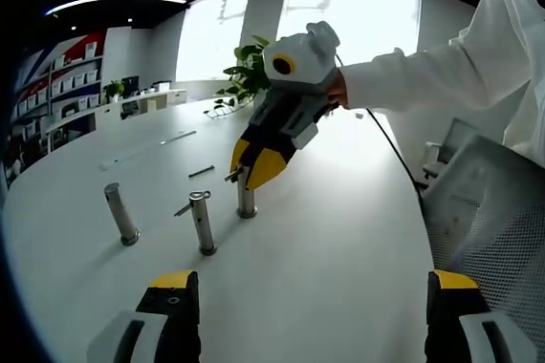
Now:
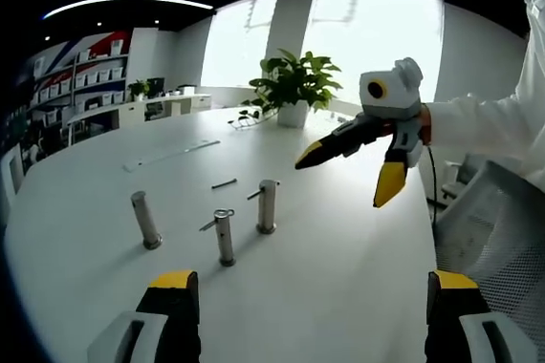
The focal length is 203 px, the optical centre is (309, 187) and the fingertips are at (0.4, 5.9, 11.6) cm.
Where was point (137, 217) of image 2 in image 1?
[112, 211]
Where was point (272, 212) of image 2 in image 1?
[251, 195]
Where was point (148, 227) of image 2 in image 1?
[124, 222]
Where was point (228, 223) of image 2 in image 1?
[204, 206]
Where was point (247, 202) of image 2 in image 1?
[224, 184]
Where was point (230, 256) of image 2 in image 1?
[211, 243]
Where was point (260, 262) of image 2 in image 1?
[243, 248]
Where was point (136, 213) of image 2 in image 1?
[110, 207]
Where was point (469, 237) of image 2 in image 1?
[454, 215]
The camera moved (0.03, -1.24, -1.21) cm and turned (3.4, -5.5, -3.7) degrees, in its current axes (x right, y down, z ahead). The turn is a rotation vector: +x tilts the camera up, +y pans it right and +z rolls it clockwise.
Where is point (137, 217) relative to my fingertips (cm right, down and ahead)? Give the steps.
Match in image 1: (112, 211)
Lens distortion: too large to triangulate
Depth by eye ~ 15.6 cm
Right of the camera ~ -18.3 cm
Down from the camera ~ 3.2 cm
From the fingertips = (right, down, depth) - fingertips = (-18.3, 3.2, 15.6) - (0.4, 5.9, 11.6) = (-18.7, -2.7, 4.0) cm
Would the fingertips close on that exact spot? no
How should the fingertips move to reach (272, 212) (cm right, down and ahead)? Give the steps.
Match in image 1: (251, 195)
Lens distortion: small
Without the rotation = (251, 195) rotated by (-3.4, 5.5, 3.7) degrees = (271, 204)
Shift in y = 204 - 212 = -8 px, too small to triangulate
Depth by eye ~ 23.8 cm
Right of the camera ~ -4.5 cm
Down from the camera ~ 3.0 cm
From the fingertips = (right, down, depth) - fingertips = (-4.5, 3.0, 23.8) - (0.4, 5.9, 11.6) = (-4.9, -2.9, 12.2) cm
Would the fingertips close on that exact spot? no
